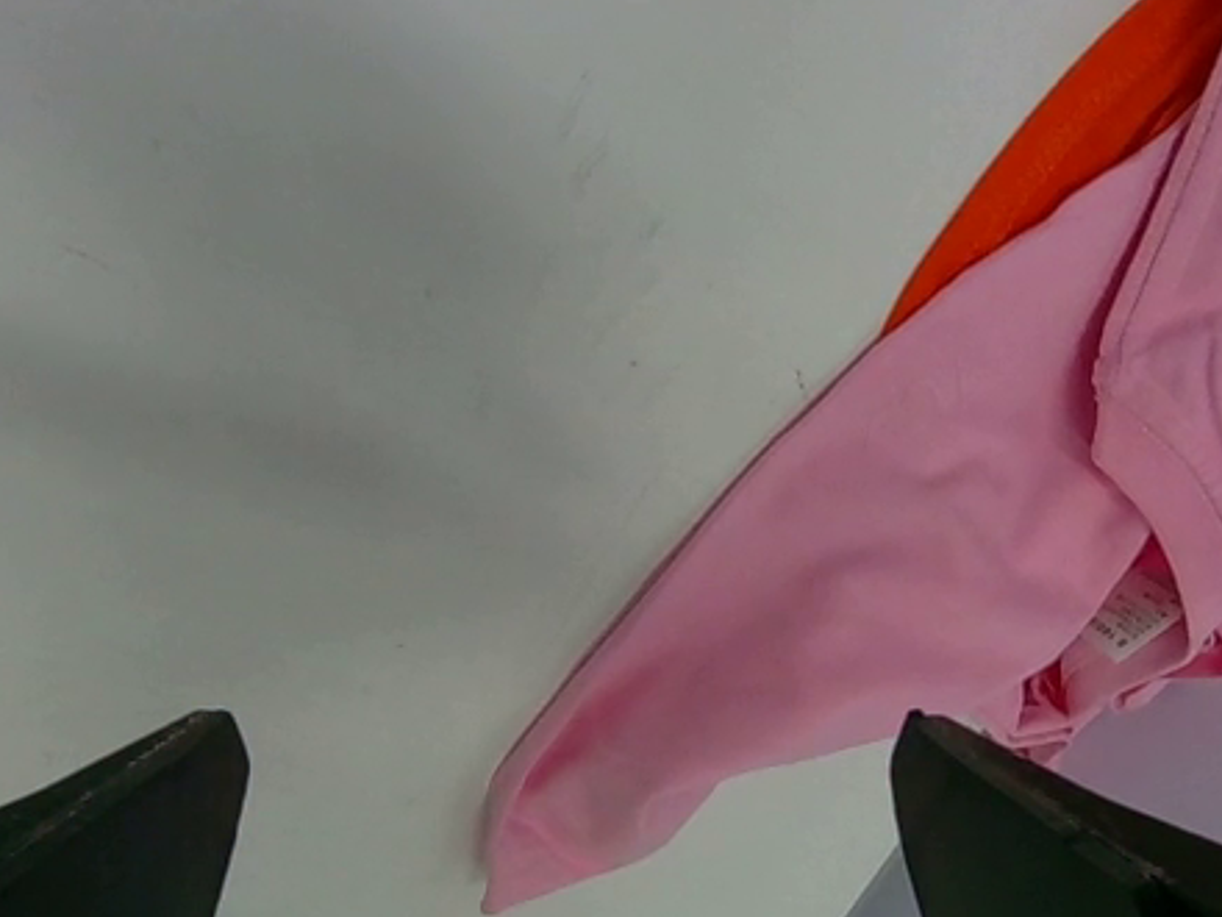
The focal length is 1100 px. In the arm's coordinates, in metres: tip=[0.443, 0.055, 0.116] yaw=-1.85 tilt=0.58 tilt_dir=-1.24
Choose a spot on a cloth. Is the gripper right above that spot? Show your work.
Cloth: at (1048, 512)
Spot straight below the gripper: (317, 449)
Gap right in the picture ≈ 0.206 m
Gap up in the picture ≈ -0.054 m
Picture right, in the arm's axes = (cos(yaw), sin(yaw)) = (cos(-1.85), sin(-1.85)) = (-0.276, -0.961)
Picture up, in the arm's axes = (-sin(yaw), cos(yaw)) = (0.961, -0.276)
Move = gap right × picture right + gap up × picture up = 0.206 × (-0.276, -0.961) + (-0.054) × (0.961, -0.276) = (-0.109, -0.183) m
Goal = tip + move = (0.443, 0.055) + (-0.109, -0.183) = (0.334, -0.128) m
Distance to move = √((-0.109)² + (-0.183)²) = 0.213 m
Lined up (within 0.02 m)? 0.213 ≥ 0.02, so no
